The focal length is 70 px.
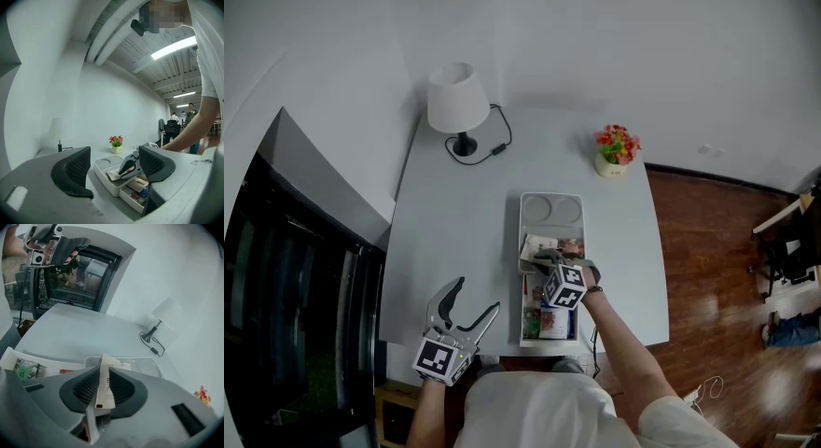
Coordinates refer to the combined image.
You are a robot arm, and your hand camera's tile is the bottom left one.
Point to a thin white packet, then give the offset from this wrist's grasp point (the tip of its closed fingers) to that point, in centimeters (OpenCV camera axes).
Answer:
(105, 387), offset (0.8, 5.3, 0.8)

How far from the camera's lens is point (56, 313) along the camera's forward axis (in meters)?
0.299

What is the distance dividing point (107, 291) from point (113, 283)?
0.149 meters

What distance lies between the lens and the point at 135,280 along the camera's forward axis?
1.444 feet

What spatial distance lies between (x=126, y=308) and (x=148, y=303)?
0.823 ft

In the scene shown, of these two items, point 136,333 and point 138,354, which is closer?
point 138,354

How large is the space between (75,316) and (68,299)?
3.054ft

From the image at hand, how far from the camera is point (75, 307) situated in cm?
44.6

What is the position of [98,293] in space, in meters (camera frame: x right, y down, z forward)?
(-0.154, -0.516, 0.703)

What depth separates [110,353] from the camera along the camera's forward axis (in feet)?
0.918

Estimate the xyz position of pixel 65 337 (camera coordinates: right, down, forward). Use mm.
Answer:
(-190, 5, 230)

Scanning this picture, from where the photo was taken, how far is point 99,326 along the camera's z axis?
1.279 feet

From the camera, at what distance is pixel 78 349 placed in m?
0.222

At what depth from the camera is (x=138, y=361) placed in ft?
0.631

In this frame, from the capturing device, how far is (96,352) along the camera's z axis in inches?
9.90

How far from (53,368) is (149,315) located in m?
0.929

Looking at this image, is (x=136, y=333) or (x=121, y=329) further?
(x=136, y=333)

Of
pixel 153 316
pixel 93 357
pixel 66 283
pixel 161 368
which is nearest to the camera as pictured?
pixel 93 357
